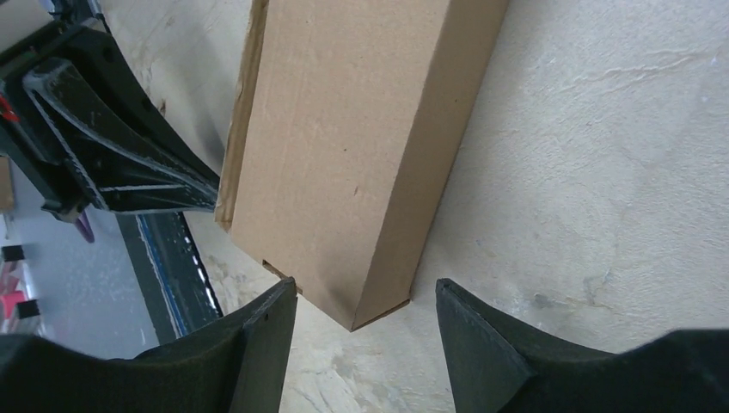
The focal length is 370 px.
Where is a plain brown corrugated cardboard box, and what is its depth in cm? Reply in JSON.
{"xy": [373, 68], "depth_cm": 13.7}
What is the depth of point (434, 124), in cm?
14.3
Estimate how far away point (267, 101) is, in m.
0.172
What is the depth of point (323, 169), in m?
0.155
